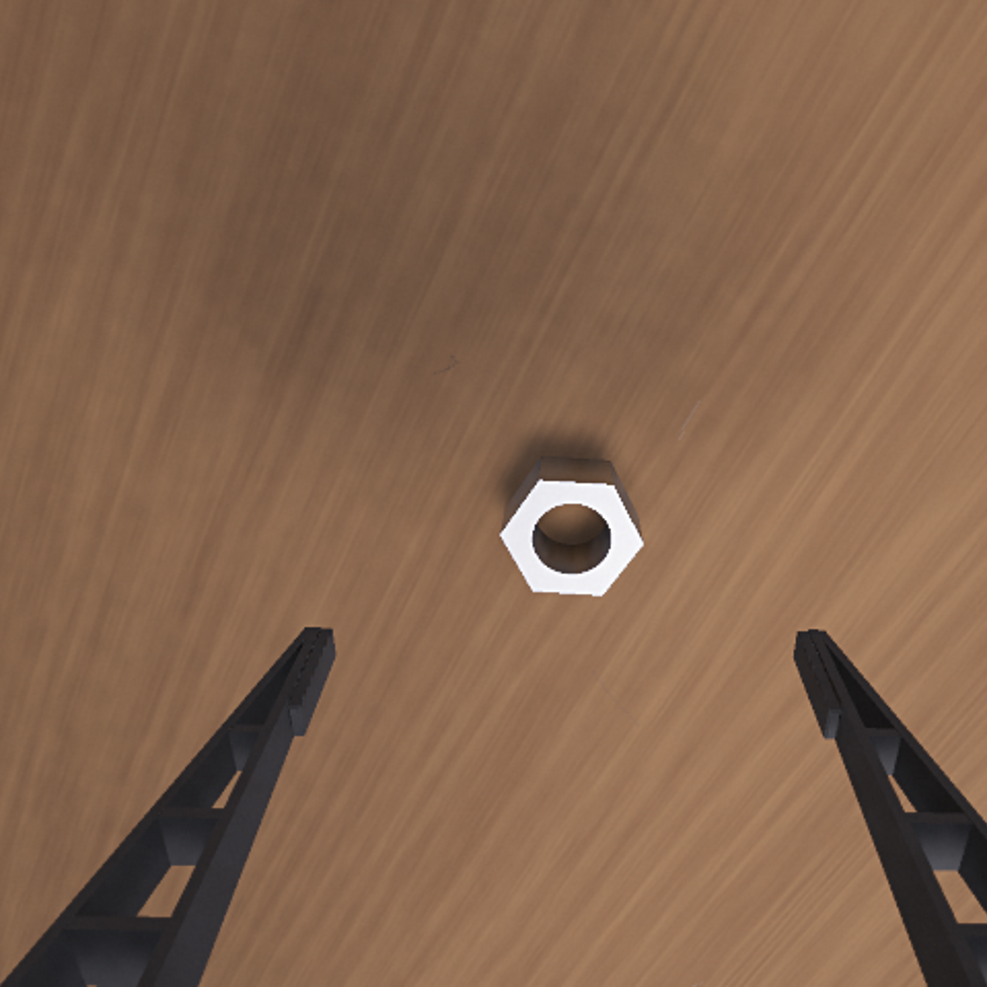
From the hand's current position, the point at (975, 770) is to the right.
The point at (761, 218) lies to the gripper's right.
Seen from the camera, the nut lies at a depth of twenty-three centimetres.
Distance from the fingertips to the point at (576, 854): fifteen centimetres.
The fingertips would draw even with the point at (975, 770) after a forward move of seven centimetres.
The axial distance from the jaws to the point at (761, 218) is eight centimetres.
